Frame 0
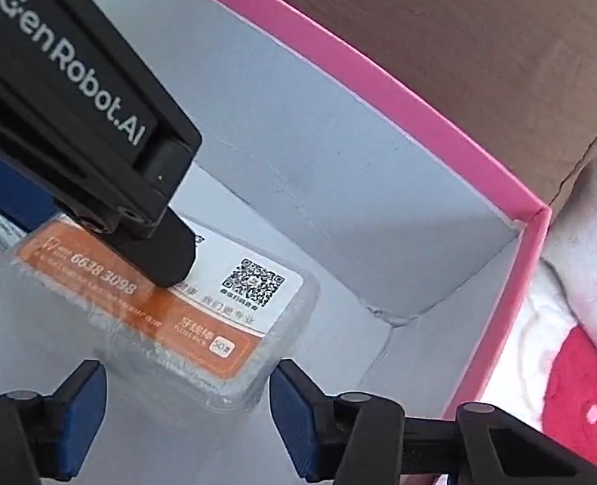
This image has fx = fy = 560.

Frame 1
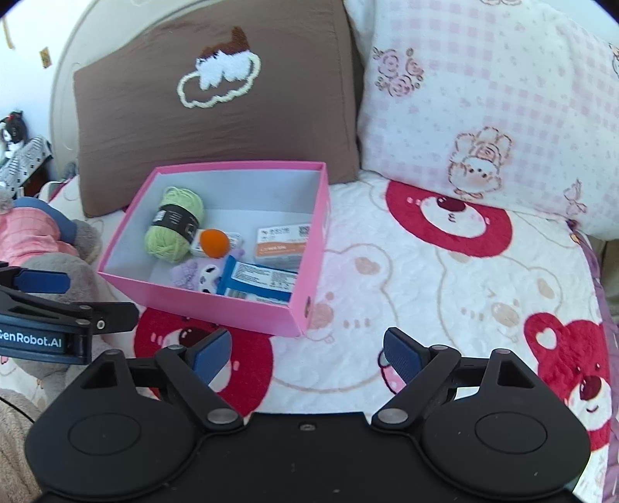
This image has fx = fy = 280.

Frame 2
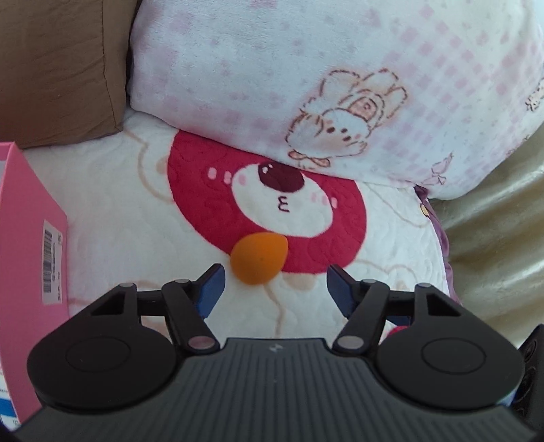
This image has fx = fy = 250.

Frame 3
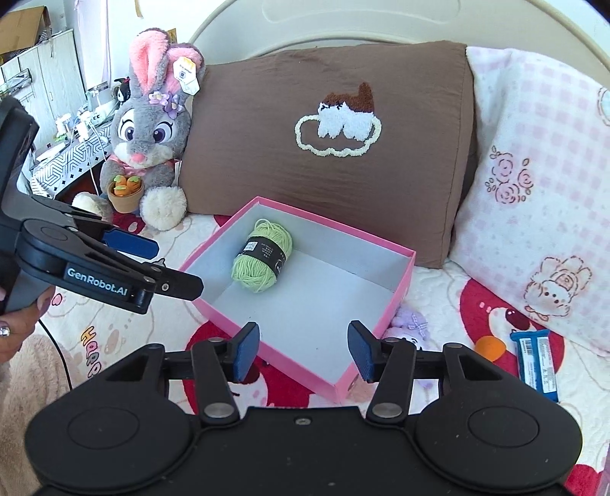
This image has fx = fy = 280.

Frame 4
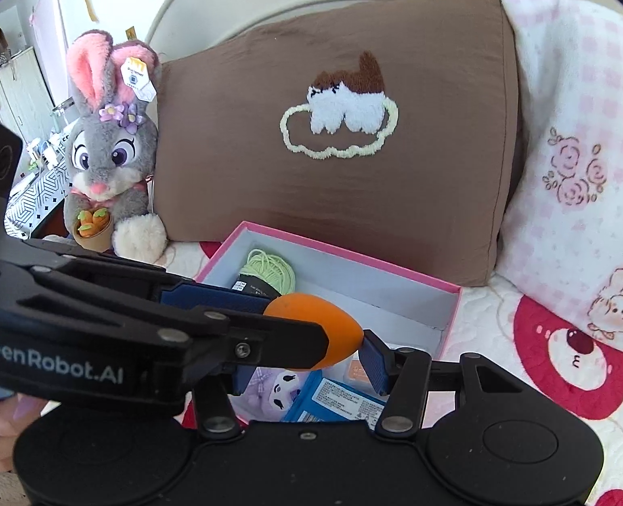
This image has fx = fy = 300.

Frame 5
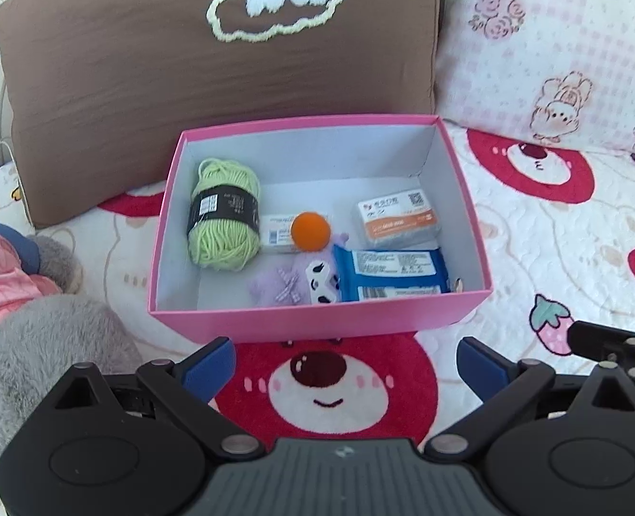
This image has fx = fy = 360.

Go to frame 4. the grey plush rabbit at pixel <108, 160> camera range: 0.435 metres
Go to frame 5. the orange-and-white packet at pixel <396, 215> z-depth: 0.381 metres
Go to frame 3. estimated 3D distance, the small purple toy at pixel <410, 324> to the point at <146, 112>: 0.640 metres
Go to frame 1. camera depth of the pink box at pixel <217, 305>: 0.305 metres
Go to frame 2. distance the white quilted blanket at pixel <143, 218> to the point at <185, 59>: 0.124 metres
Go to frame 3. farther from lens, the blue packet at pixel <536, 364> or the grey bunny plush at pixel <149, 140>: the grey bunny plush
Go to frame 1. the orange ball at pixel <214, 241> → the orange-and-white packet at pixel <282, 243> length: 0.094 metres
